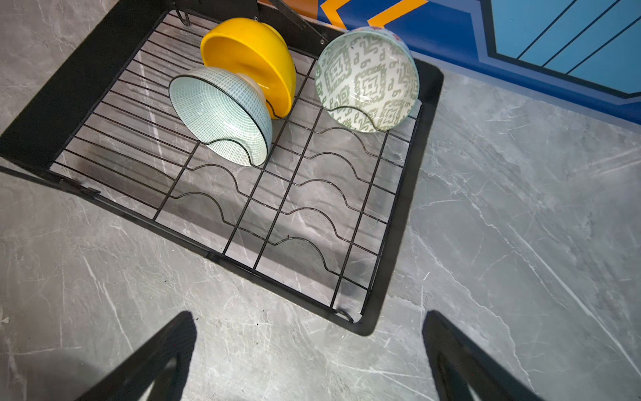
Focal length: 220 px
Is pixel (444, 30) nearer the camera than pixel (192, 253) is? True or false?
False.
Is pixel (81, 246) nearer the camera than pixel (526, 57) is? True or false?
True.
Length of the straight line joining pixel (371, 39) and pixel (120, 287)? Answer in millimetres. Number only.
389
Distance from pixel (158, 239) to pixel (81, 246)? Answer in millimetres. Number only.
90
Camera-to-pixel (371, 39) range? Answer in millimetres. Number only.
252
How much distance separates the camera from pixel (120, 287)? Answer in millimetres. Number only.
257
